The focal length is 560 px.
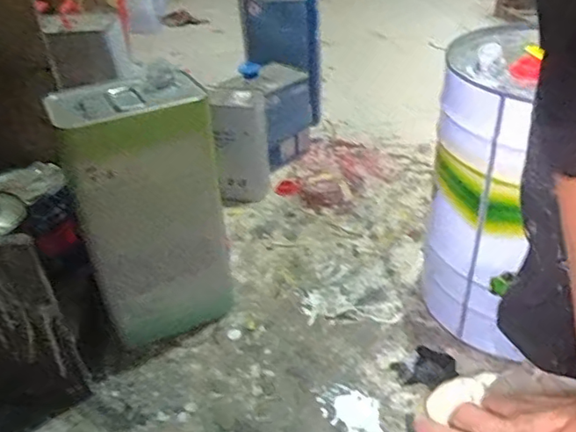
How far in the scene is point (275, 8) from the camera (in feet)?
3.50

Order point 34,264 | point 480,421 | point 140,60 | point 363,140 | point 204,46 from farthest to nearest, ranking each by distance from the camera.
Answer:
point 204,46
point 140,60
point 363,140
point 34,264
point 480,421

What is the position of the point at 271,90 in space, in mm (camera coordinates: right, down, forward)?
(-30, -229, 1013)

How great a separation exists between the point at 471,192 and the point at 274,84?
0.51 m

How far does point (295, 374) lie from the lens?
2.257 feet

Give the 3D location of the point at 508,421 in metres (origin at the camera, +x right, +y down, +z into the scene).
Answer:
(0.158, 0.148, 0.399)

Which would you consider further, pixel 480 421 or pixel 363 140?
pixel 363 140

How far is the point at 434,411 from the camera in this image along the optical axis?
57.1cm

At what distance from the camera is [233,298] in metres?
0.80

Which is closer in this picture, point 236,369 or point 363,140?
point 236,369

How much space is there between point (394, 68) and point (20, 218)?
4.634ft

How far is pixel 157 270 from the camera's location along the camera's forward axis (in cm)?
67.1

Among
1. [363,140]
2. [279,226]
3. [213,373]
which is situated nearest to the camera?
[213,373]

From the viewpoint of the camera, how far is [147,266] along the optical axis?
2.169ft

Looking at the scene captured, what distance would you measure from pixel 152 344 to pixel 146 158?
0.26 m

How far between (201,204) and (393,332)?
306mm

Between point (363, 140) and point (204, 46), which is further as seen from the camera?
point (204, 46)

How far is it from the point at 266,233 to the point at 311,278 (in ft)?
0.43

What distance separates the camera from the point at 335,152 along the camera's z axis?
111.5 cm

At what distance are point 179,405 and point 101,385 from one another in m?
0.10

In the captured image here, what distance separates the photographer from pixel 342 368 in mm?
694

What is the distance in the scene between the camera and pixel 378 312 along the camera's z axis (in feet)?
2.52

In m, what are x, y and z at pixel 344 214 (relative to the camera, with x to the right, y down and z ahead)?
(0.098, -0.002, 0.958)
